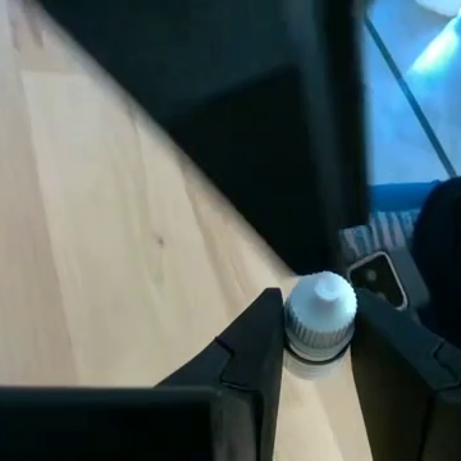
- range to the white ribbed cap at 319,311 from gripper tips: 23 millimetres.
